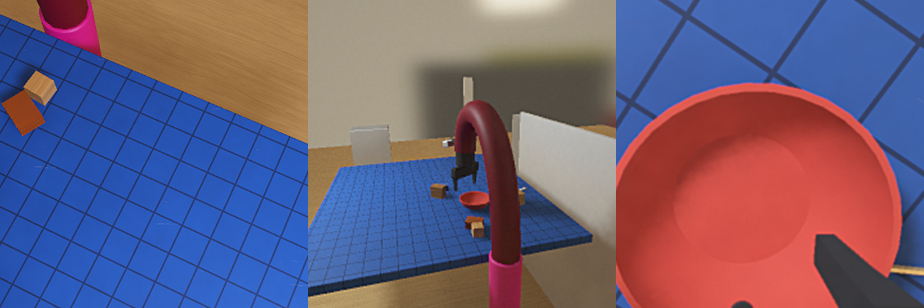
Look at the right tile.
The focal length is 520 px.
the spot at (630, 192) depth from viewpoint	8.5in.
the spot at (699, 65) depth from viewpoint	9.0in.
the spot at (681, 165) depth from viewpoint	9.2in.
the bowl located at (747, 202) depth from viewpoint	9.6in.
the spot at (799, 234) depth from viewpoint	10.0in.
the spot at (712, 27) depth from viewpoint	8.8in.
